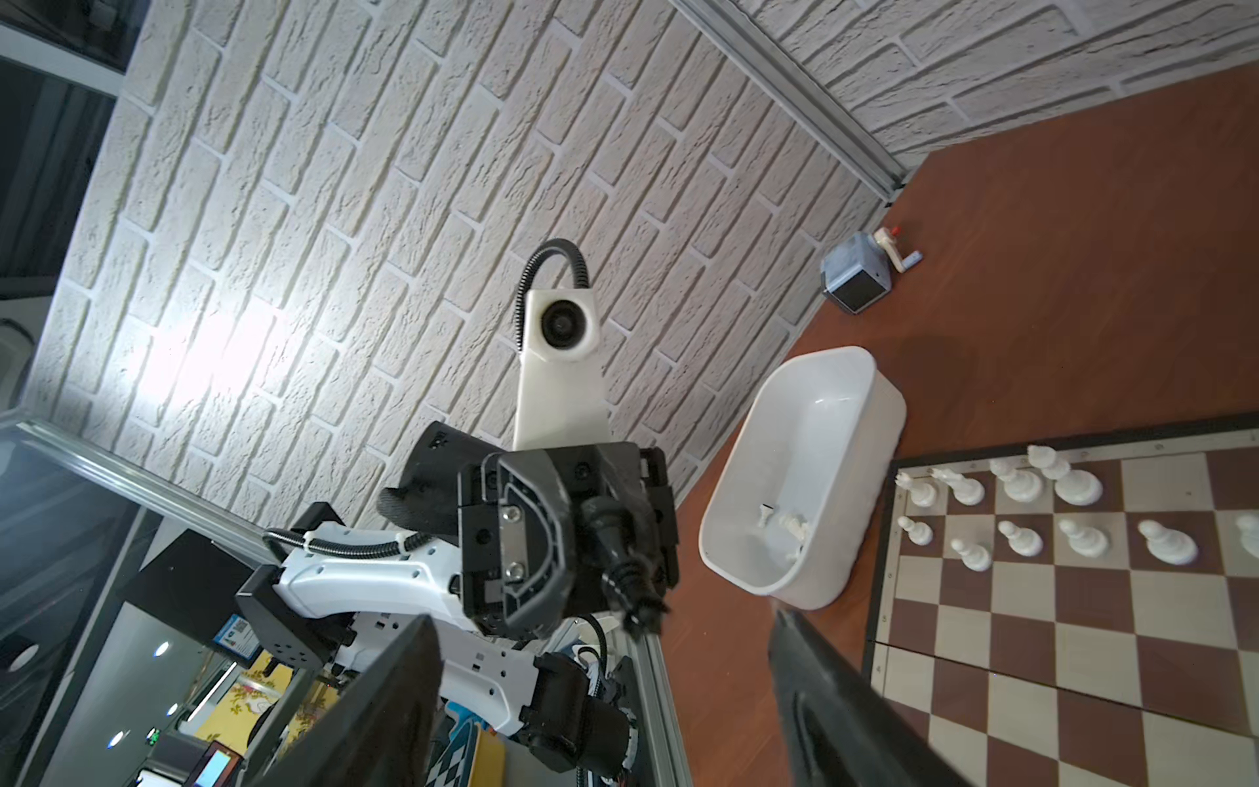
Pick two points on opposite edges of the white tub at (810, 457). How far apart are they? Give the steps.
True span ~ 16.5 cm
Edge pixels: (736, 444), (877, 496)
Span in the image = sqrt((877 - 736)**2 + (496 - 444)**2) = 150 px
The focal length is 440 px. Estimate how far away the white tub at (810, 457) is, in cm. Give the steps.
Depth = focal length * true span / span in the image = 440 * 16.5 / 150 = 48.4 cm
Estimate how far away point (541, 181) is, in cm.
65.1
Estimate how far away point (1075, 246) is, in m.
0.368
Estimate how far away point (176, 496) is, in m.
0.715
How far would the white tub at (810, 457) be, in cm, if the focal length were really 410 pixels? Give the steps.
Depth = focal length * true span / span in the image = 410 * 16.5 / 150 = 45.1 cm
